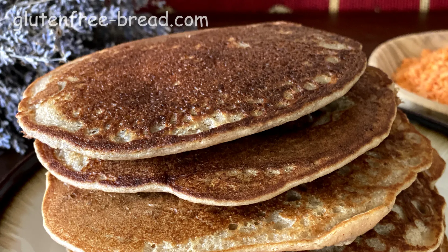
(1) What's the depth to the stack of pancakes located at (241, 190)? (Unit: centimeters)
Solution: approx. 23 cm
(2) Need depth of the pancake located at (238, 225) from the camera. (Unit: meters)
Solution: approx. 0.23 m
